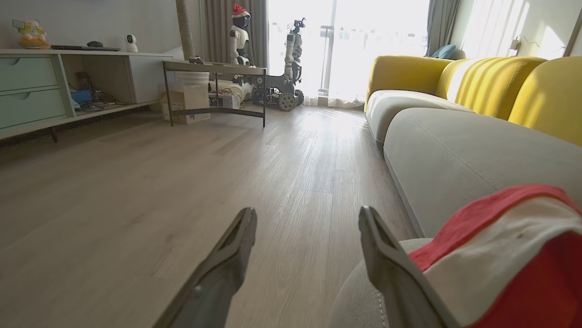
Find the distance between pixel (577, 62) and the camera.
I'd estimate 0.96 meters.
Find the distance between pixel (207, 175) and the camera.
I'd estimate 1.30 meters.
Find the distance between pixel (458, 90) and the camera.
I'd estimate 1.89 meters.
Find the distance between pixel (304, 313) and the camera.
I'd estimate 0.60 meters.
Find the distance between pixel (429, 67) and the camera.
I'd estimate 2.38 meters.
Find the distance between pixel (158, 50) and the camera.
I'd estimate 2.64 meters.
Estimate the distance from the camera to pixel (442, 157).
The camera is 0.71 meters from pixel (442, 157).
